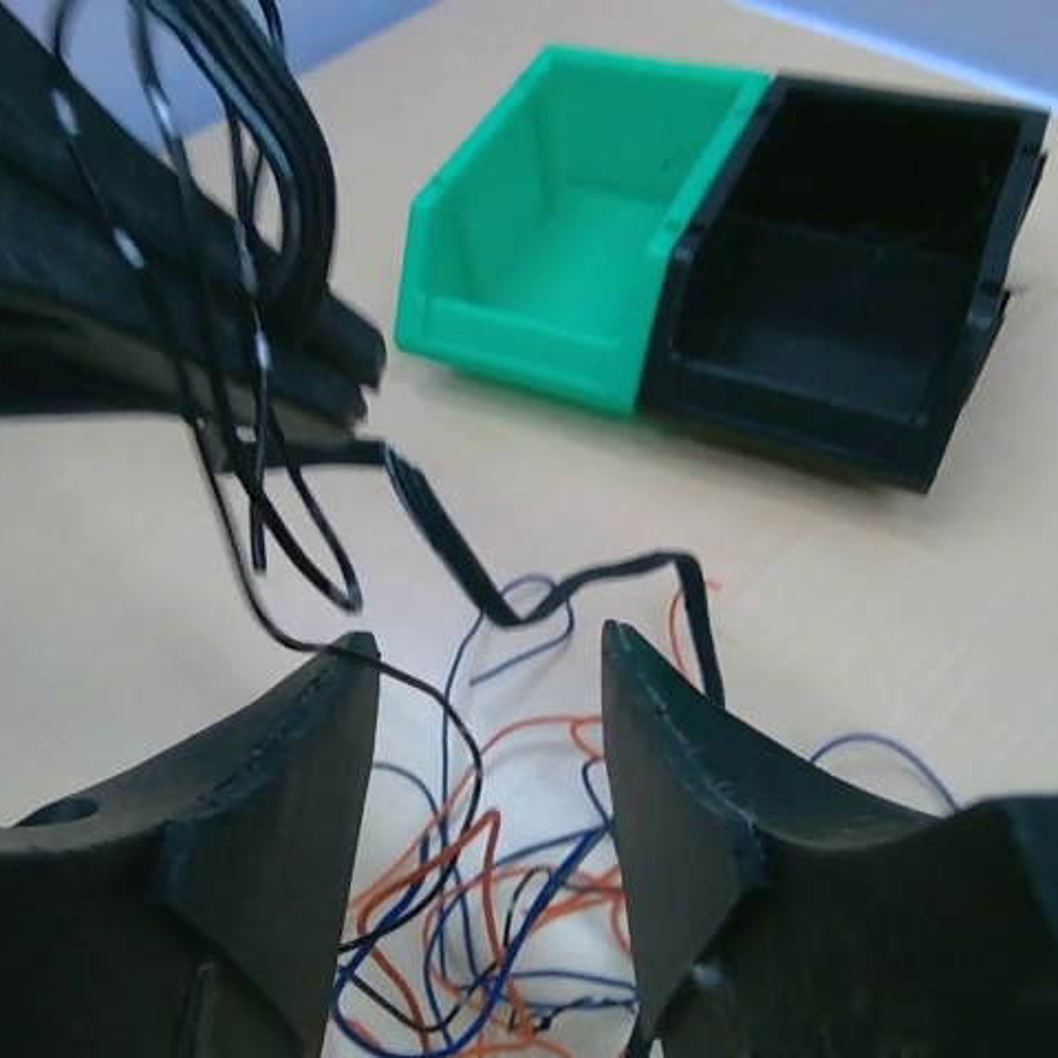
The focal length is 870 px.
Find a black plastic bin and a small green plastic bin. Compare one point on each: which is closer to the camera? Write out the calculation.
Black plastic bin: at (834, 298), depth: about 42.4 cm
Small green plastic bin: at (545, 232), depth: about 48.0 cm
Comparison: 42.4 < 48.0
Closer: black plastic bin
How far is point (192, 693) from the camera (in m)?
0.349
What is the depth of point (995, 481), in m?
0.356
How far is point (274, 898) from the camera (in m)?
0.088
